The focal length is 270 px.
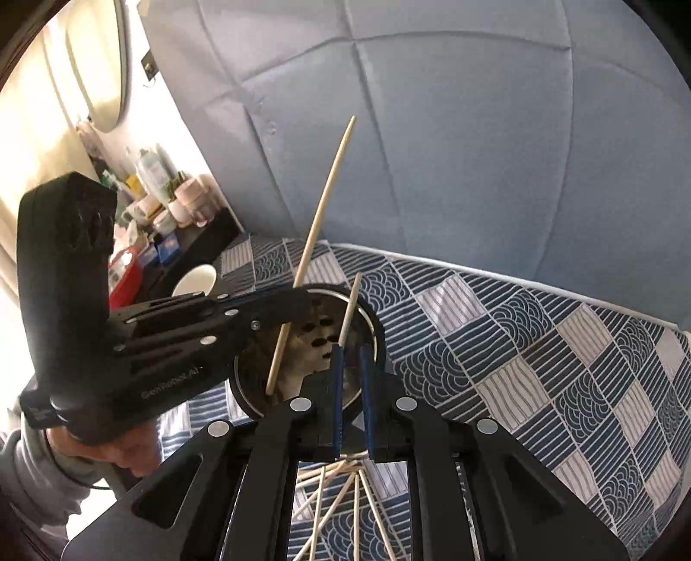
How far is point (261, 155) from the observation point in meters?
0.38

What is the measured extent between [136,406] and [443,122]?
1.019 feet

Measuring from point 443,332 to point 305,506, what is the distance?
0.27 metres

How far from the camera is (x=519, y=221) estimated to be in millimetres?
259

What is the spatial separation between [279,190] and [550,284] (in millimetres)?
454

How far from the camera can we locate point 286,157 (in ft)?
1.17

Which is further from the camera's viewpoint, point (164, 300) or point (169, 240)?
point (169, 240)

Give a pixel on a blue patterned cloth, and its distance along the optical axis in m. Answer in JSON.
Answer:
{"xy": [539, 345], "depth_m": 0.267}

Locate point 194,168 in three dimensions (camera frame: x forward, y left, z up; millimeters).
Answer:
(485, 339, 268)

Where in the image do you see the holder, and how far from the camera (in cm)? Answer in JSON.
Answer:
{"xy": [375, 332], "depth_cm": 16.1}

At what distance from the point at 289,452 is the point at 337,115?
321 millimetres

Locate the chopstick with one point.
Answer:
(324,202)

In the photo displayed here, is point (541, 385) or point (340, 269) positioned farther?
point (340, 269)

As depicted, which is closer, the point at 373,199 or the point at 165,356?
the point at 165,356

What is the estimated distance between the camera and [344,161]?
1.045ft

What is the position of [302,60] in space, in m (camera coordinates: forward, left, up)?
(0.217, 0.049, 0.258)

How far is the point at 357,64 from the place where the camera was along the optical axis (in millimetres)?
202

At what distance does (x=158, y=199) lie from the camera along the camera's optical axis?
0.56 meters

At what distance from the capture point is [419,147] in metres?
0.25

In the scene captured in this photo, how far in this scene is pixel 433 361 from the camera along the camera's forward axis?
29.9cm
